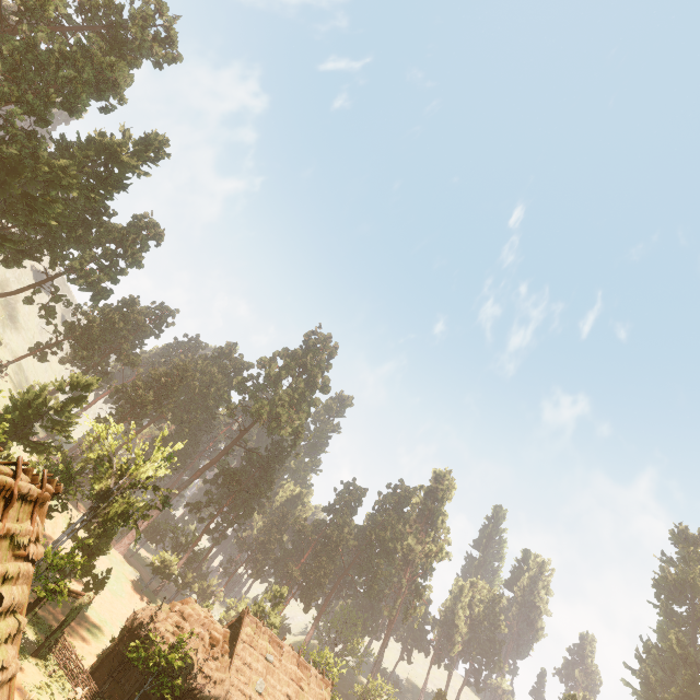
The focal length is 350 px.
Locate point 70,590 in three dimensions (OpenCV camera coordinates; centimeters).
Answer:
(-1693, 1454, 2120)

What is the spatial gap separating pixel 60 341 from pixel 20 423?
21.8 m

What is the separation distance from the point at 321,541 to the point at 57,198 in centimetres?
7062

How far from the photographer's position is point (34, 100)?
99.6ft

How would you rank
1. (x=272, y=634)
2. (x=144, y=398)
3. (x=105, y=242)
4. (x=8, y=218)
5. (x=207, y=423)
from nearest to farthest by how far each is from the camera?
(x=272, y=634)
(x=8, y=218)
(x=105, y=242)
(x=144, y=398)
(x=207, y=423)

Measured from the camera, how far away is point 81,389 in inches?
1411

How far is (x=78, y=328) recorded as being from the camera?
50875 millimetres

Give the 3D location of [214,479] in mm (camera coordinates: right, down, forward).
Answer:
(-23928, 22959, 62000)

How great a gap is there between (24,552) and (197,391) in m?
57.0

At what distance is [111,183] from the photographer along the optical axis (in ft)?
131

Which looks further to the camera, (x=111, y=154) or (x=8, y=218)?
(x=111, y=154)

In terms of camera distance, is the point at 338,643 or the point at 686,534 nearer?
the point at 338,643

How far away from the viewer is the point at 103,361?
6334 cm

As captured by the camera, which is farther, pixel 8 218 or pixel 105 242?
pixel 105 242

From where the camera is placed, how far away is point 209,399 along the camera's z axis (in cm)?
6919

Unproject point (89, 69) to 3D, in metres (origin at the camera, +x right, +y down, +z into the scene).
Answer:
(-24.53, -26.38, 32.91)

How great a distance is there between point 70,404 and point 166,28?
156ft

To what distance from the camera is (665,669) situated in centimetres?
6450

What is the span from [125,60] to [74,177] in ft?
58.5

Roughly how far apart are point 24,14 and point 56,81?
7.65 metres

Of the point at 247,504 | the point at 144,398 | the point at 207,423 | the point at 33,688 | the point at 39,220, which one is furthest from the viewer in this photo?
the point at 207,423

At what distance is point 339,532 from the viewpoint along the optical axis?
74.2m

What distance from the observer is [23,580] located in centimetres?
1127
